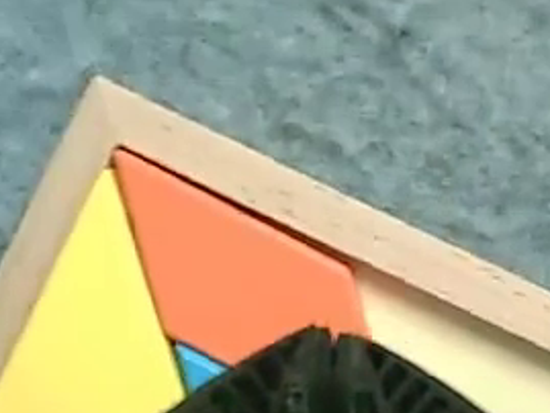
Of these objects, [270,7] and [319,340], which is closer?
[319,340]

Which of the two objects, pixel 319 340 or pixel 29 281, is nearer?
pixel 319 340

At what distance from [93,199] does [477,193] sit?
0.234 ft

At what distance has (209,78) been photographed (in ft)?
0.59

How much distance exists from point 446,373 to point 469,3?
7.1 cm

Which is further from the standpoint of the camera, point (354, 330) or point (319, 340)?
point (354, 330)

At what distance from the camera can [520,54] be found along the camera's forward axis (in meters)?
0.17

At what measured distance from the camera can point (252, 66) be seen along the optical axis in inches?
7.06

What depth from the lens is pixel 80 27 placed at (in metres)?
0.18

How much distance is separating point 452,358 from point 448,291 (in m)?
0.01

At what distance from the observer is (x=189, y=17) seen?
0.18m

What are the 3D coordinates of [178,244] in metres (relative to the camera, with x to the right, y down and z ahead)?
(-0.017, 0.007, 0.171)

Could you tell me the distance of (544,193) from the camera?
171 mm

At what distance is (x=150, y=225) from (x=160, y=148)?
14 millimetres

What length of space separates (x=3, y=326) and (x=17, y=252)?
0.01 m

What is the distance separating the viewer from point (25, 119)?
0.18 meters

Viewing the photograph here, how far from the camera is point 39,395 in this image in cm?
17.4

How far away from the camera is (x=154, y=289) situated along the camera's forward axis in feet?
0.56

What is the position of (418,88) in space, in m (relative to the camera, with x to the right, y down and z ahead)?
(0.027, -0.023, 0.175)

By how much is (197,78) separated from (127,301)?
44mm

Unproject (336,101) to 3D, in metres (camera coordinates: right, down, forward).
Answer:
(0.012, -0.020, 0.177)
